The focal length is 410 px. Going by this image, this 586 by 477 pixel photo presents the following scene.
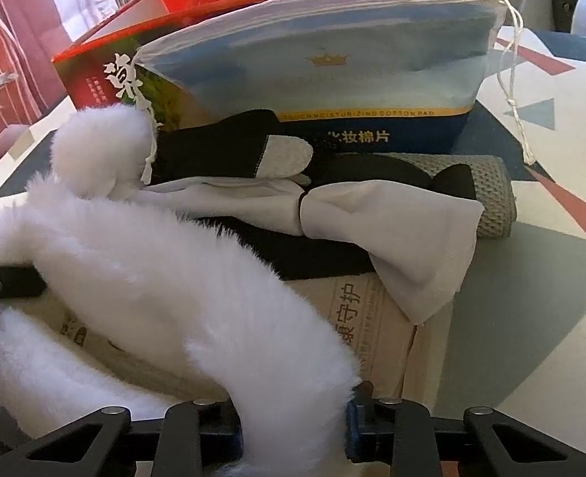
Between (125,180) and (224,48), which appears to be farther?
(125,180)

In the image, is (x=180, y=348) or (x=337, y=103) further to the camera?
(x=337, y=103)

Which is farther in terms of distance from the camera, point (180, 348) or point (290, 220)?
point (290, 220)

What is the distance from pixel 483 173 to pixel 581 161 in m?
0.119

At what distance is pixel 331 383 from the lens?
106 millimetres

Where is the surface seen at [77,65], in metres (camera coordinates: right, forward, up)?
(-0.169, 0.281, 0.142)

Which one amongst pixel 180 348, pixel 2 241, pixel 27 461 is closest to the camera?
pixel 27 461

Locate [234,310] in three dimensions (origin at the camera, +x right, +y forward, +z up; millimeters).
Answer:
(-16, 115, -20)

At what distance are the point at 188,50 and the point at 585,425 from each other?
25.2cm

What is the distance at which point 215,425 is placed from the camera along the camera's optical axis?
0.089 meters

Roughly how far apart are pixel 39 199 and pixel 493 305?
0.241 metres

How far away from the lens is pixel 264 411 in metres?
0.098

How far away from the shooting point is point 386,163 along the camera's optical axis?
22.6cm

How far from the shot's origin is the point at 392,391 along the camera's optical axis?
172mm

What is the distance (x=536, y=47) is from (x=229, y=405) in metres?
0.527

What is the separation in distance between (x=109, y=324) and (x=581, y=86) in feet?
1.503

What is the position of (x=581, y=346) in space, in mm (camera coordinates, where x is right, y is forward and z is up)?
(147, 171, -51)

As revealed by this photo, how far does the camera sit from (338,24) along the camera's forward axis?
165 mm

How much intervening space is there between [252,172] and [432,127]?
11.4cm

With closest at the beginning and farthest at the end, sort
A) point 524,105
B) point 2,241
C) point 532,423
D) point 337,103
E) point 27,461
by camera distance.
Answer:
point 27,461, point 532,423, point 2,241, point 337,103, point 524,105

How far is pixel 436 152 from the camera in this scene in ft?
0.842

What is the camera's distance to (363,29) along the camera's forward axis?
0.169 metres

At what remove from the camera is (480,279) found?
0.213m
